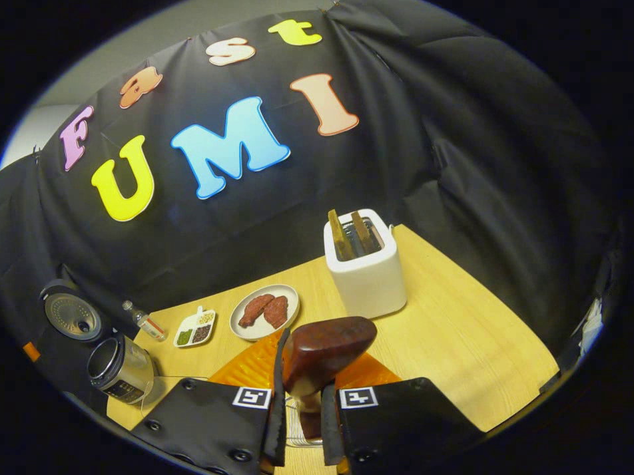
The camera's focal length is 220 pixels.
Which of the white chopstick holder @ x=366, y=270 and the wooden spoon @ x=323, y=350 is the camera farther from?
The white chopstick holder.
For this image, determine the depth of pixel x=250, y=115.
Roughly 60.2 centimeters.
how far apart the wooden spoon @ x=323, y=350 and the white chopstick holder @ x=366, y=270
Roughly 27.4 centimeters.
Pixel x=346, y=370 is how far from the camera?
Roughly 8.6 centimeters.
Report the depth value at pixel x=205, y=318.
Roughly 57.1 centimeters.
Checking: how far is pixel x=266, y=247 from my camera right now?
Roughly 76.6 centimeters.
